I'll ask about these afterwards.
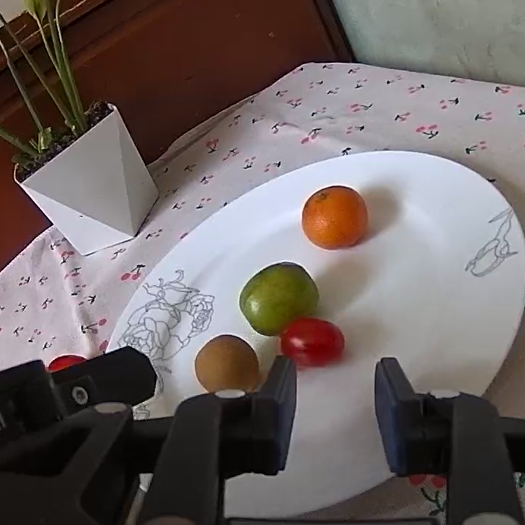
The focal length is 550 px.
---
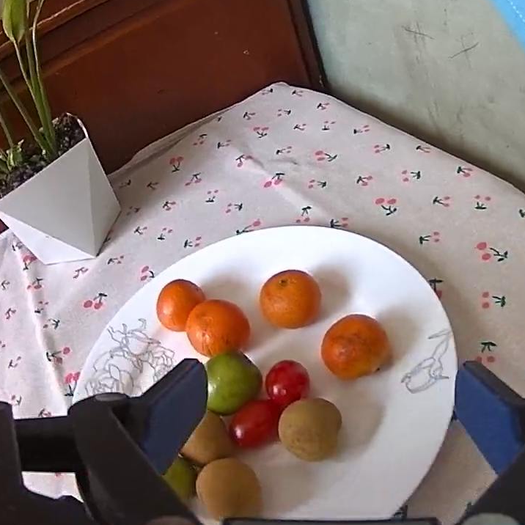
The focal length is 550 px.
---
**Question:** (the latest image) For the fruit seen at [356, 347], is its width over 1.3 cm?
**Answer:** Yes.

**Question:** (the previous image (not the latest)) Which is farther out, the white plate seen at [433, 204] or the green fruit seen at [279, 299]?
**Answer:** Of the white plate seen at [433, 204] and the green fruit seen at [279, 299], the one farther from the camera is the white plate.

